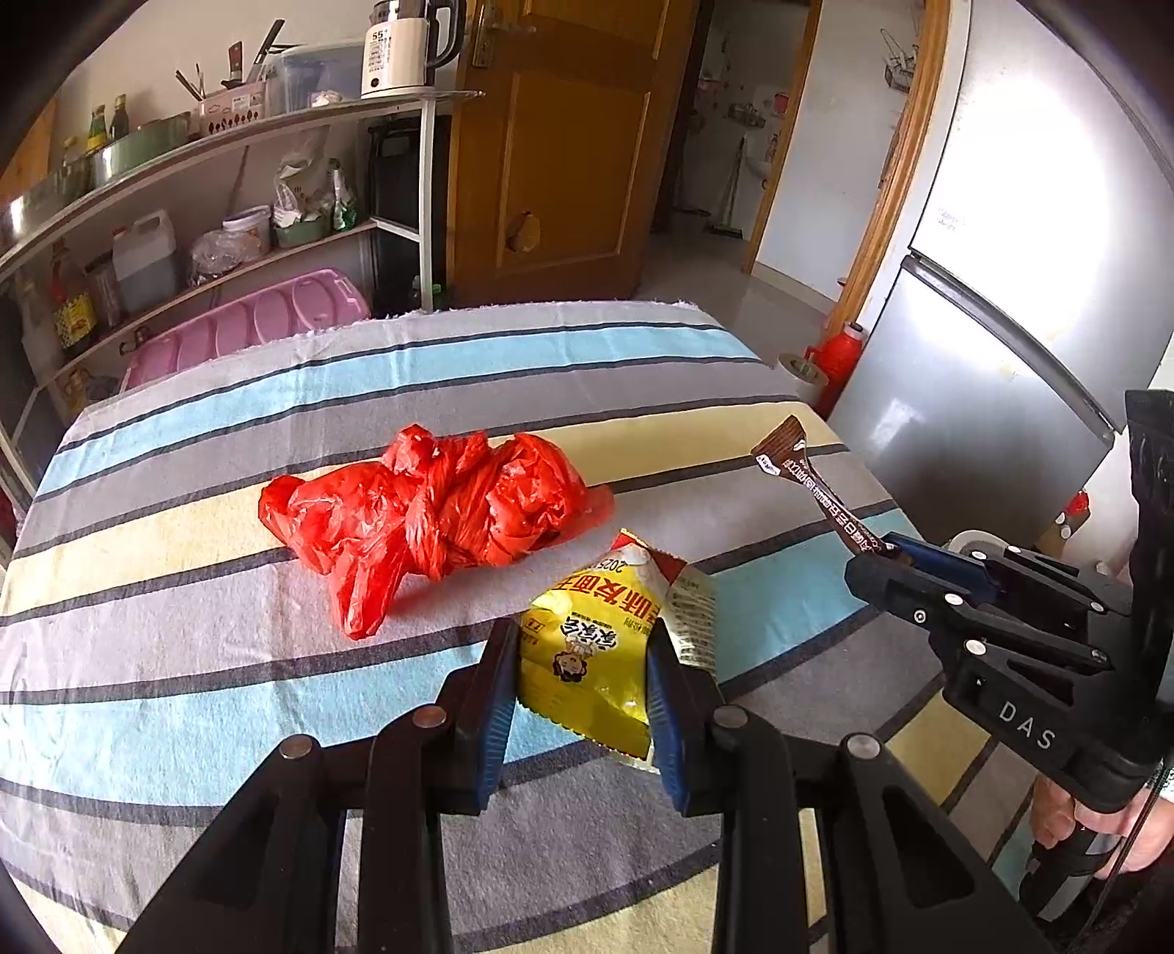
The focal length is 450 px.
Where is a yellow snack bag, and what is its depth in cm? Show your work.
Location: (585, 634)
Edge pixels: (521, 621), (645, 647)
Apparent span = √((645 - 521)² + (647 - 621)²) = 127 px
True span ≈ 3.2 cm
Distance = focal length · true span / apparent span = 450 · 3.2 / 127 = 11.3 cm
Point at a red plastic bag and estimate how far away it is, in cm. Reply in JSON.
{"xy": [438, 505], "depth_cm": 13.5}
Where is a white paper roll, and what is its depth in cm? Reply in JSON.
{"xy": [805, 376], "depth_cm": 90.6}
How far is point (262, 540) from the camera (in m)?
0.161
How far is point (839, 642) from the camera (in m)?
0.169
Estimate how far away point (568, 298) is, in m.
1.362
